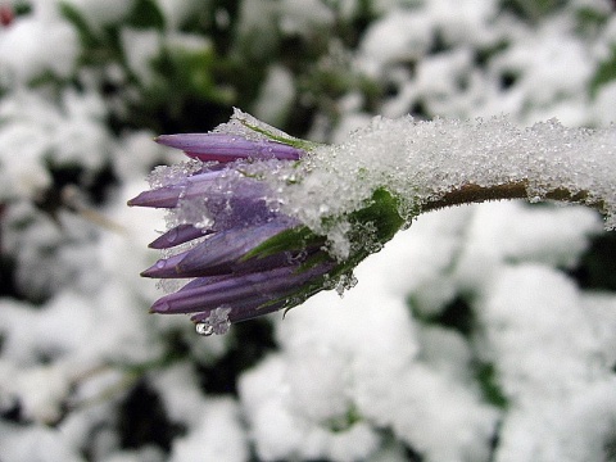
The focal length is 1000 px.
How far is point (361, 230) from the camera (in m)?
0.137
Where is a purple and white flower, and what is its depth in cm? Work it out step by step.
Position in the image: (231, 232)
Edge pixels: (203, 135), (254, 315)
Size in pixels = √((254 − 203)² + (315 − 135)²) = 187 px
True size ≈ 2.5 cm
Depth = focal length × true size ÷ size in pixels = 1000 × 2.5 ÷ 187 = 13.4 cm
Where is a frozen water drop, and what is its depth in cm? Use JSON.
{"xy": [214, 322], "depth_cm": 13.4}
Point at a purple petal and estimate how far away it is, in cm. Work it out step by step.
Position in the image: (240, 290)
Edge pixels: (152, 308), (333, 266)
Size in pixels = √((333 − 152)² + (308 − 266)²) = 186 px
True size ≈ 2.5 cm
Depth = focal length × true size ÷ size in pixels = 1000 × 2.5 ÷ 186 = 13.4 cm
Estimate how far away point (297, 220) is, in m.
0.133
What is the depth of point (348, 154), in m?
0.137
